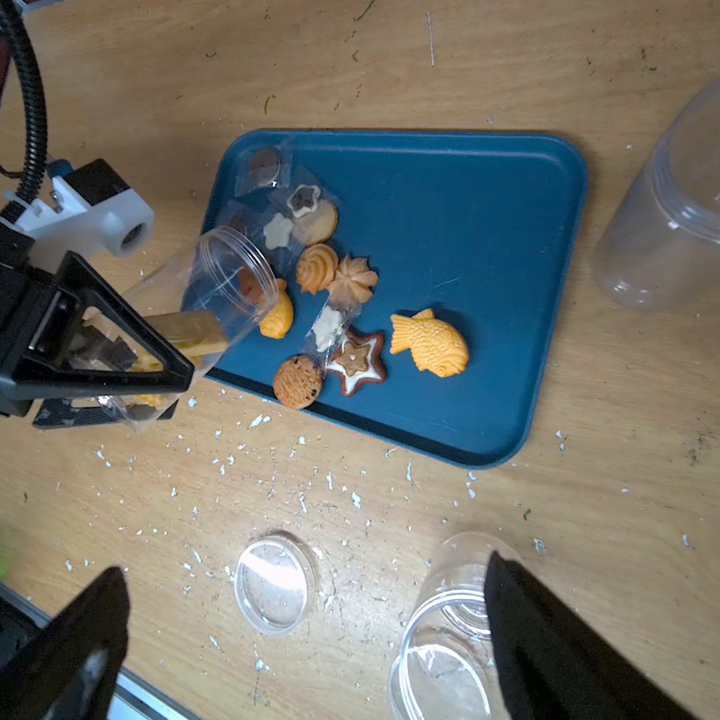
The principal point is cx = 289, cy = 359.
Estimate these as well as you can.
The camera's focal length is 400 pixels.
Please determine the vector pointing from the gripper's fingertips to the yellow fish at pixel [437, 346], with components in metres along the camera axes (x right, y forward, z up). (0.093, 0.184, 0.057)
